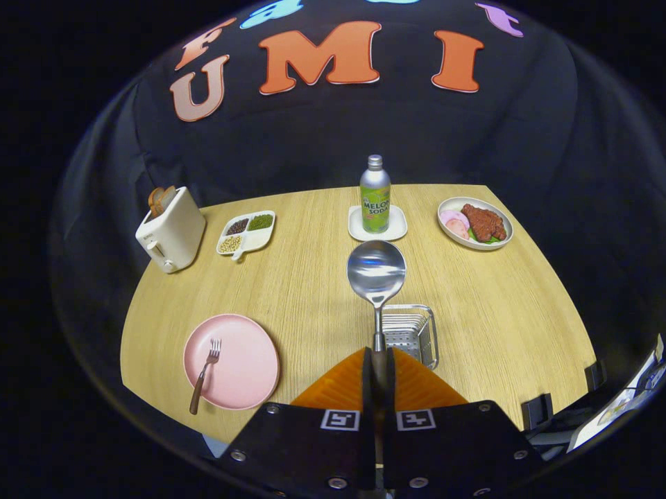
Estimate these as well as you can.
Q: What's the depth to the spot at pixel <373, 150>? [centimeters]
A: 64.5 cm, roughly.
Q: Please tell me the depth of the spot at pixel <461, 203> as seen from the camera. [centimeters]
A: Roughly 52.5 cm from the viewpoint.
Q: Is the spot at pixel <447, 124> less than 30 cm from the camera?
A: No.
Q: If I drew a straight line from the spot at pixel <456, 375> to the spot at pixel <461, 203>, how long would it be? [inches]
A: That's roughly 19.0 in.
